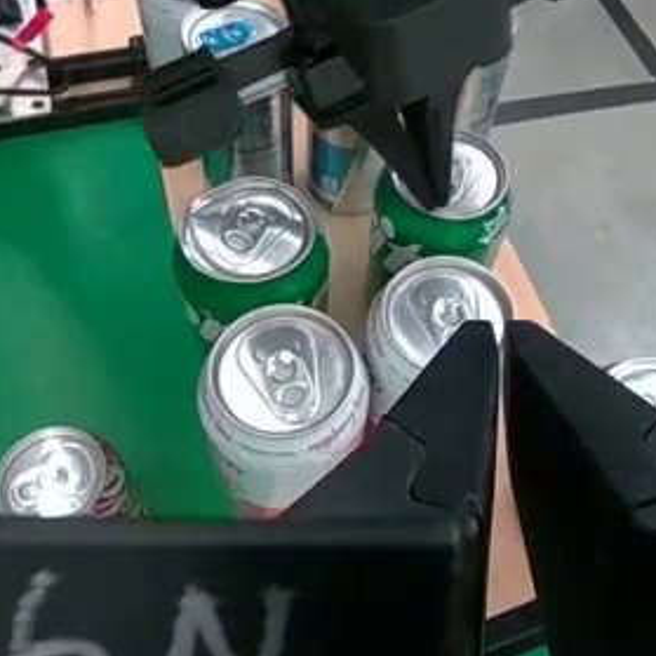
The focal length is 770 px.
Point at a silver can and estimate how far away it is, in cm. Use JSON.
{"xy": [285, 396], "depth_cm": 27.9}
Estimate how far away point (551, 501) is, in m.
0.080
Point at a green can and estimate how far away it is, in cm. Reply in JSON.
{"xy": [457, 231], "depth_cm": 34.8}
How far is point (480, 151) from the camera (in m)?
0.374
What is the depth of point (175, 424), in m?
0.532
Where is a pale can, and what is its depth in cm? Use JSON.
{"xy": [59, 471], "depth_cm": 39.0}
